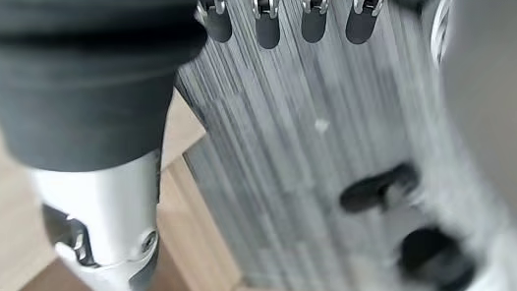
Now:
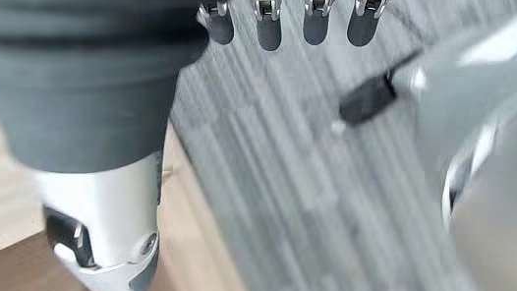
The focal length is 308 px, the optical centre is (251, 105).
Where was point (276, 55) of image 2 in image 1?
[268, 53]
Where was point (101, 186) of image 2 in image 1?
on the gripper
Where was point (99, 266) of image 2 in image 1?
on the gripper
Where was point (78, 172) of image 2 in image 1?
on the gripper
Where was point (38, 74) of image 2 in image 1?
on the gripper
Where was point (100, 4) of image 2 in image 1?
on the gripper
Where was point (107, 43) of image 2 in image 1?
on the gripper
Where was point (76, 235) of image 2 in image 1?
on the gripper
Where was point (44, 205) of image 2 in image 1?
on the gripper
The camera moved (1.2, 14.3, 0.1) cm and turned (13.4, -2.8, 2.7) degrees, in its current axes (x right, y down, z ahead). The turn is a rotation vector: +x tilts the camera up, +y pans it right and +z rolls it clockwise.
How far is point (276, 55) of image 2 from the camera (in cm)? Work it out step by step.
Same point in image 1: (268, 53)
Lens distortion: small
With the camera's turn undone = (268, 53) rotated by (-13.4, 2.8, -2.7) degrees = (282, 124)
Disparity in y = 124 − 55 = 69 px
Pixels from centre = 124 − 105 = 19 px
Depth = (focal length × move down − pixels from centre × move ahead) / disparity = (308 × 14.3 − 19 × 0.1) / 69 = (4404.4 − 1.9) / 69 = 4402.5 / 69 = 63.8 cm
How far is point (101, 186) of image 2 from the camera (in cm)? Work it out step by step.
Same point in image 1: it moves with the camera, so can't triangulate
Depth ≈ 6.7 cm
